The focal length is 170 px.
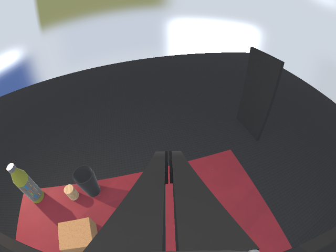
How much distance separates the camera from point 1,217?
1027 mm

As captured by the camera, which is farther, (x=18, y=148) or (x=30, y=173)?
(x=18, y=148)

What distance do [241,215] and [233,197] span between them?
62 millimetres

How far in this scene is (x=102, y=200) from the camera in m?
0.461

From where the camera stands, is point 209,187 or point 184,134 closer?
point 209,187

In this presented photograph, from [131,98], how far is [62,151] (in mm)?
1355

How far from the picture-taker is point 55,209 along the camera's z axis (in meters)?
0.420

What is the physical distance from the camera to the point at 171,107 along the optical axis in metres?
2.444

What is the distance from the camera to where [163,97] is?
8.766 feet

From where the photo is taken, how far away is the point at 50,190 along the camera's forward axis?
47.2 centimetres

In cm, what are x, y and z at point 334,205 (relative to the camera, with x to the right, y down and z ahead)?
(172.3, 82.2, 104.3)

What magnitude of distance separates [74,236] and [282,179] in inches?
69.97

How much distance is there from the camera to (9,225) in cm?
98.3

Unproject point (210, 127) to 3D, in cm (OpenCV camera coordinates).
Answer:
(52.0, 1.6, 208.0)

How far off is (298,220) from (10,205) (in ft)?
9.356

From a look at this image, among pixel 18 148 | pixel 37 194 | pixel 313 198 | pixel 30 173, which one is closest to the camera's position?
pixel 37 194

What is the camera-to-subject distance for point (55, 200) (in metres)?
0.445

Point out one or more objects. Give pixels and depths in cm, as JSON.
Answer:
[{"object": "bottle", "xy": [25, 184], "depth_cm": 37.5}, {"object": "cylinder", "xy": [71, 192], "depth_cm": 43.1}, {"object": "box", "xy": [76, 235], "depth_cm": 32.5}, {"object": "cup", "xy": [84, 176], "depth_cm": 46.9}]
